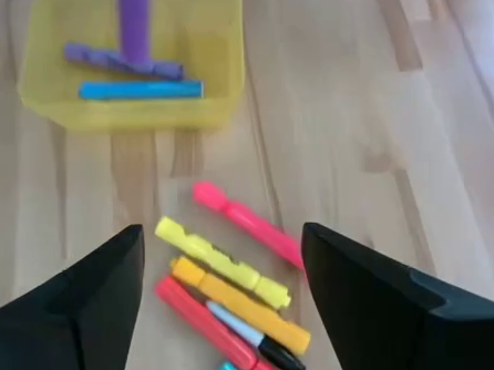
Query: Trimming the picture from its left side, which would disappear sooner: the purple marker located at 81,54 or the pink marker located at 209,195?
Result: the purple marker
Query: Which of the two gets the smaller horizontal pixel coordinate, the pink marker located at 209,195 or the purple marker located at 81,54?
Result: the purple marker
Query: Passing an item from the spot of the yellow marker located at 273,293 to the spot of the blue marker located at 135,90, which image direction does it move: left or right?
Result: left
